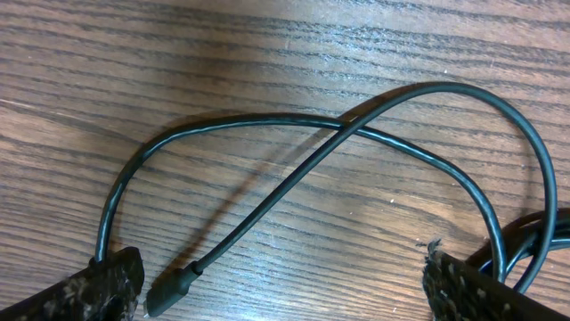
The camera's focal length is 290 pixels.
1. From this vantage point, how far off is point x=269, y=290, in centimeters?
14.2 cm
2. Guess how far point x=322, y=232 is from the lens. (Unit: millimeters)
134 mm
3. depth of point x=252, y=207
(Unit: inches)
5.0 in
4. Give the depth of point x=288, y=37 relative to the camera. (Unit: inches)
4.2 in
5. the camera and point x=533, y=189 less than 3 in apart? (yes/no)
no
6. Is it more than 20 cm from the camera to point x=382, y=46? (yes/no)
no
